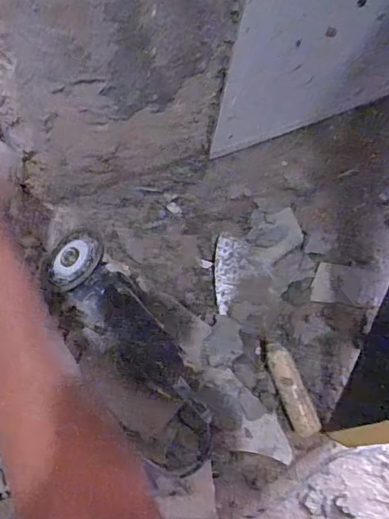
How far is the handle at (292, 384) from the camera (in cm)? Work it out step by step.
Opposite edges: (271, 341), (310, 438)
True size ≈ 14.1 cm
Size in pixels = √((310 - 271)² + (438 - 341)²) = 105 px
Focal length ≈ 500 px
Depth = focal length × true size / size in pixels = 500 × 14.1 / 105 = 67.1 cm
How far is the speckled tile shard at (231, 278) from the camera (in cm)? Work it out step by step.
Opposite edges: (237, 237), (219, 314)
True size ≈ 11.4 cm
Size in pixels = √((237 - 219)² + (314 - 237)²) = 79 px
Depth = focal length × true size / size in pixels = 500 × 11.4 / 79 = 72.2 cm
